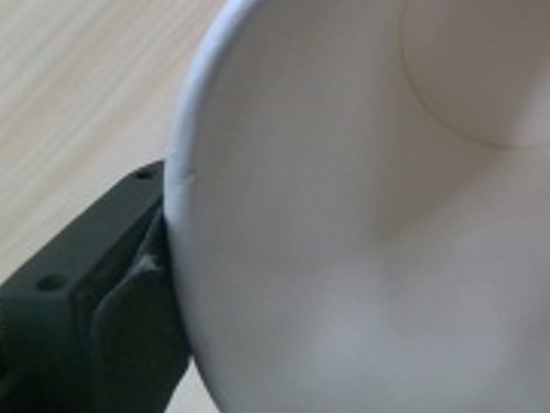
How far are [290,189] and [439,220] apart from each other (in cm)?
2.9

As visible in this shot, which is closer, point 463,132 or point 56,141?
point 463,132

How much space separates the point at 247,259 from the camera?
89 mm

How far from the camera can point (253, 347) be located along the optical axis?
0.089 meters

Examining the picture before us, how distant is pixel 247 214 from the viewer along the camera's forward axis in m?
0.089

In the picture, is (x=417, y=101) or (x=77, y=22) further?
(x=77, y=22)

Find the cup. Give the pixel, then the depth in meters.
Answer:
(518,235), 0.105 meters

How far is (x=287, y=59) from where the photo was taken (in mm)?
83

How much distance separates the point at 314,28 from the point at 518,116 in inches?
2.06

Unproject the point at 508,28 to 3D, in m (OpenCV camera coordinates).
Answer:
(0.040, -0.031, 0.107)

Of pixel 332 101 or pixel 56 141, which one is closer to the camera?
pixel 332 101

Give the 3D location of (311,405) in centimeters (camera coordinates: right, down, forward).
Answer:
(0.5, 2.6, 9.1)

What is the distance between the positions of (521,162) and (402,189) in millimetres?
26

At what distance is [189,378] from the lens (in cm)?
22.4

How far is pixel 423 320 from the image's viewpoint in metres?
0.099

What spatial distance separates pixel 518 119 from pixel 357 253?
43 mm

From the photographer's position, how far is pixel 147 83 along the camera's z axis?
0.765 feet

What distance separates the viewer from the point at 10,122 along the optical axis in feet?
0.796
